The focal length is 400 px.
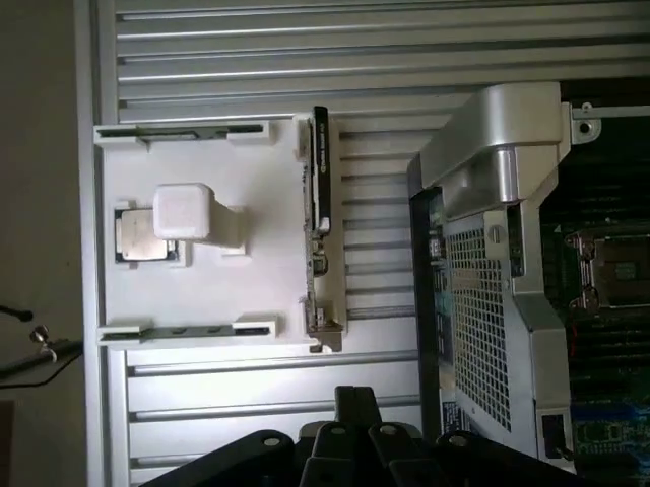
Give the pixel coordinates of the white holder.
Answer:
(255, 273)

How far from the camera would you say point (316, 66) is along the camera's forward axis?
362 mm

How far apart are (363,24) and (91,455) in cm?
45.2

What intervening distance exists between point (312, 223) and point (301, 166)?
0.093m

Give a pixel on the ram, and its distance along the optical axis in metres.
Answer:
[194,330], 0.330 metres

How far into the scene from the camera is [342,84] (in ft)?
1.186

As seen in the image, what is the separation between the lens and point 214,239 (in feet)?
0.796

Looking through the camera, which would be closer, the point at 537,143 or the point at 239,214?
the point at 537,143

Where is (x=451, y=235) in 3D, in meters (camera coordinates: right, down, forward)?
(0.092, -0.009, 0.287)

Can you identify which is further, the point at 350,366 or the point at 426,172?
the point at 350,366

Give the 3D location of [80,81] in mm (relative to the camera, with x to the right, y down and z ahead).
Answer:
(-220, -151, 357)

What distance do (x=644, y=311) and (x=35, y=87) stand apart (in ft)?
5.225

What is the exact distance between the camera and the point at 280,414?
346 millimetres

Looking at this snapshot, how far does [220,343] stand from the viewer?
326mm

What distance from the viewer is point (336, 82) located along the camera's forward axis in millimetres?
362

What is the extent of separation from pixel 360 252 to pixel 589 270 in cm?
19.6

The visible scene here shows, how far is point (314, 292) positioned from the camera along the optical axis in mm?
274

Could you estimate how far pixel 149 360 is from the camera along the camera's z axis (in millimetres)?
346
